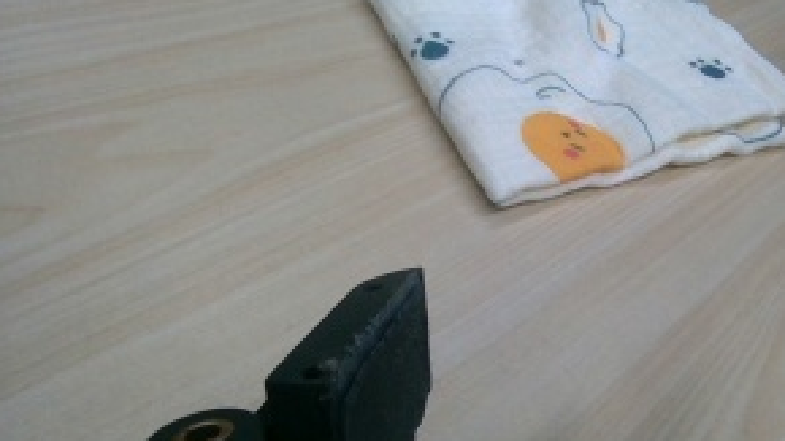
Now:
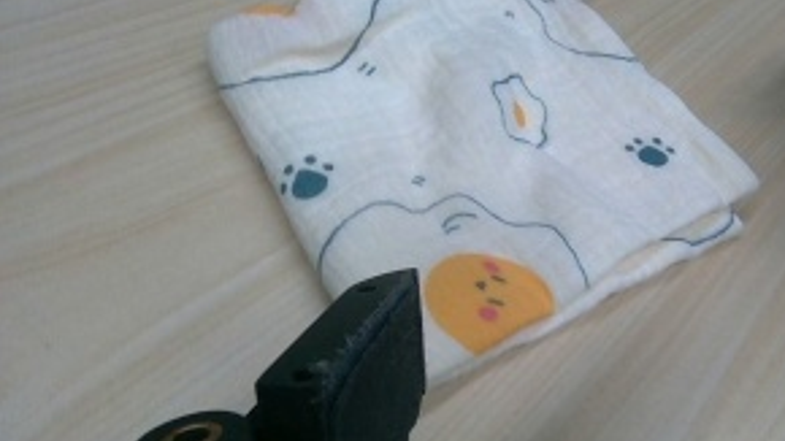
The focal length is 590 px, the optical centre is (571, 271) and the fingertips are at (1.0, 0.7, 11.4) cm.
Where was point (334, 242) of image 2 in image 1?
[453, 86]
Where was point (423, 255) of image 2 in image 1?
[522, 107]
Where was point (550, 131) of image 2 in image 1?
[626, 47]
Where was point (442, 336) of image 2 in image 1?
[535, 160]
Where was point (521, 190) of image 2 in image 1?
[600, 80]
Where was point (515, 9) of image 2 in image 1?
out of view
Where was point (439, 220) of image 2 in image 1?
[534, 89]
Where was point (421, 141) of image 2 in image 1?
[521, 38]
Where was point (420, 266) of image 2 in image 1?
[519, 113]
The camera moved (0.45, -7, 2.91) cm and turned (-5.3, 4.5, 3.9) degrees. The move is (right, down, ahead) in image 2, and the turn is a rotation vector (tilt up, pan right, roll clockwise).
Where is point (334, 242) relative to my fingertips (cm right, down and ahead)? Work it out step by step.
In image 1: (453, 86)
Lens distortion: small
Without the rotation = (453, 86) rotated by (5.3, -4.5, -3.9) degrees = (384, 30)
Disparity in y = 30 - 242 = -212 px
Pixels from centre = 30 - 271 = -241 px
Depth = (focal length * move down - pixels from centre * move ahead) / disparity = (590 * (-7) - (-241) * 2.91) / (-212) = (-4130 - (-701.31)) / (-212) = -3428.69 / (-212) = 16.2 cm
Right of the camera = (x - centre x) * depth / focal length = (334 - 571) * 16.2 / 590 = -6.5 cm
Down from the camera = (y - centre y) * depth / focal length = (242 - 271) * 16.2 / 590 = -0.8 cm
From the fingertips = (right, down, depth) - fingertips = (-6.5, -0.8, 16.2) - (1.0, 0.7, 11.4) = (-7.5, -1.5, 4.8) cm
Would closing now pinch that exact spot? no
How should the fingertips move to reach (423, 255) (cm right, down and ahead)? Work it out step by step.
In image 1: (522, 107)
Lens distortion: small
Without the rotation = (522, 107) rotated by (5.3, -4.5, -3.9) degrees = (459, 50)
Disparity in y = 50 - 255 = -205 px
Pixels from centre = 50 - 271 = -221 px
Depth = (focal length * move down - pixels from centre * move ahead) / disparity = (590 * (-7) - (-221) * 2.91) / (-205) = (-4130 - (-643.11)) / (-205) = -3486.89 / (-205) = 17.0 cm
Right of the camera = (x - centre x) * depth / focal length = (423 - 571) * 17.0 / 590 = -4.3 cm
Down from the camera = (y - centre y) * depth / focal length = (255 - 271) * 17.0 / 590 = -0.5 cm
From the fingertips = (right, down, depth) - fingertips = (-4.3, -0.5, 17.0) - (1.0, 0.7, 11.4) = (-5.3, -1.2, 5.6) cm
Would closing now pinch that exact spot? no
